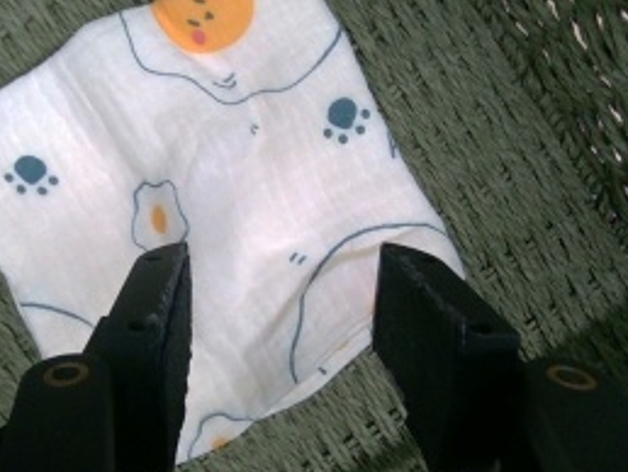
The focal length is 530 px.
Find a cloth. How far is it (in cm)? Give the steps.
Location: (191, 130)
Edges: (94, 21), (308, 392)
Size in pixels = sqrt((308 - 94)**2 + (392 - 21)**2) = 428 px
Real size ~ 14.8 cm
Distance from the camera = focal length * real size / size in pixels = 530 * 14.8 / 428 = 18.3 cm
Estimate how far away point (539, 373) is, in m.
0.069
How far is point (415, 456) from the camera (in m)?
0.213
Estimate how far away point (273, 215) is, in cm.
18.7
